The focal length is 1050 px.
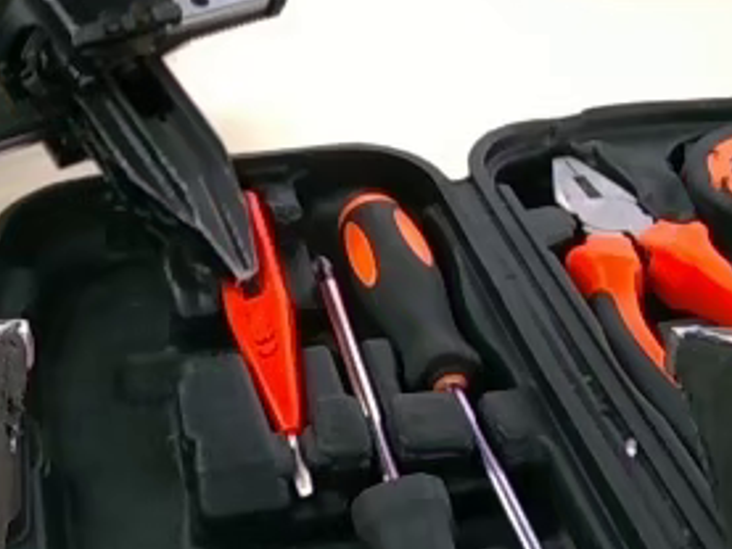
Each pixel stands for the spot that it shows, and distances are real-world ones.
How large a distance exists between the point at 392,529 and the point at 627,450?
57 millimetres

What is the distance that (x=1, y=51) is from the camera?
0.965 feet

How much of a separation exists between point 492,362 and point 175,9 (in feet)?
0.427

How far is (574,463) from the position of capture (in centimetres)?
23.7

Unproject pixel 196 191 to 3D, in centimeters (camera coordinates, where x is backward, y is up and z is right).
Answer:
(-28.3, 2.3, -4.6)

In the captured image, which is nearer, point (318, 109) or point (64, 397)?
point (64, 397)

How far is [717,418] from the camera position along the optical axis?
9.8 centimetres

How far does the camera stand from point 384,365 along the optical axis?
0.267 m

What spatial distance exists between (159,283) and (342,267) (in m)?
0.054

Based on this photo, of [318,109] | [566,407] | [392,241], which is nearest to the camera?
[566,407]

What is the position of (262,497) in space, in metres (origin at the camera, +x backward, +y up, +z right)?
(-0.230, -0.050, -0.023)

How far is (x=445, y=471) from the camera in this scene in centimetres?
24.0

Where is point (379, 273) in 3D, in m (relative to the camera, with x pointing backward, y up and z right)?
(-0.292, 0.001, 0.003)

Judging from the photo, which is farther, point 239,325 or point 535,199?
point 535,199

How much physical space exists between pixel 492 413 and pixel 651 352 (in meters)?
0.043

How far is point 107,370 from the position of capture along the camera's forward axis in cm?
27.8

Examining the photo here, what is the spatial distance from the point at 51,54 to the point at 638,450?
18.3cm

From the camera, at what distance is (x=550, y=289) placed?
0.921 feet

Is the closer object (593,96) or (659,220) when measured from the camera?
(659,220)

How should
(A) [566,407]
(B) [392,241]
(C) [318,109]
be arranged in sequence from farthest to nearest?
(C) [318,109] → (B) [392,241] → (A) [566,407]

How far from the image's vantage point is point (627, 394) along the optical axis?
0.248 metres

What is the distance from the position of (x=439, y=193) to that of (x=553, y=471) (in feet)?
0.363

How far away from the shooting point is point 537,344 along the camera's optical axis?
26.3 centimetres
